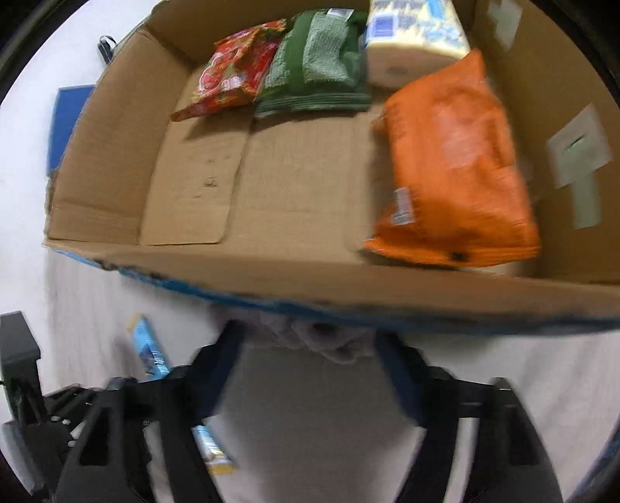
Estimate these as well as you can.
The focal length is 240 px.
How much extra depth does the red snack bag located at column 232, row 73 have over the spot located at column 318, row 65? Use a full sentence. Relative to the camera, the red snack bag located at column 232, row 73 is deeper than the spot located at column 318, row 65 by 2.1 centimetres.
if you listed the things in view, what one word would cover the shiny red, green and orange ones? packets
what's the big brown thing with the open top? a cardboard box
Is it more than 40 centimetres from the camera to the spot at column 131, row 141? (yes/no) No
nearer the camera? the spot at column 405, row 433 or the sachet located at column 149, row 348
Use a full sentence. Measured from the camera, the closer of the spot at column 405, row 433 and the sachet located at column 149, row 348 is the spot at column 405, row 433.
what is distance of the orange packet located at column 457, row 166 to the camera
Use a full sentence. The orange packet located at column 457, row 166 has a depth from the camera of 6.5 centimetres.
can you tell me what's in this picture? a gripper is by an open cardboard box holding red, green and orange packets and a small pale carton, with a thin blue packet lying outside it on a pale surface.
